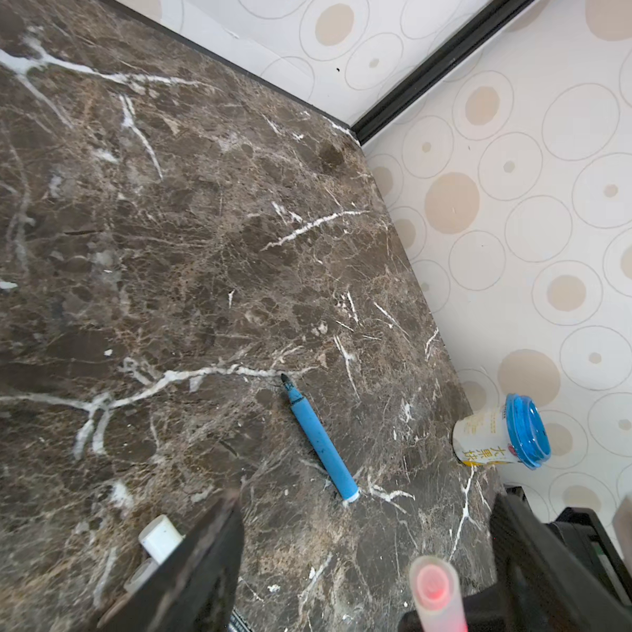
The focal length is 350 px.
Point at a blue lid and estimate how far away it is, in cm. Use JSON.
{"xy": [526, 431], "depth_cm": 46.4}
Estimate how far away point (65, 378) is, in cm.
19.3
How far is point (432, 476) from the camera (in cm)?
45.0
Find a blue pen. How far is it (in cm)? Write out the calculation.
Location: (302, 409)
Endpoints: (281, 373), (354, 500)
Size in pixels = sqrt((354 - 281)**2 + (500 - 373)**2) = 146 px
True size ~ 12.3 cm
Depth = focal length * true size / size in pixels = 350 * 12.3 / 146 = 29.5 cm
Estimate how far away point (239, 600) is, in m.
0.221
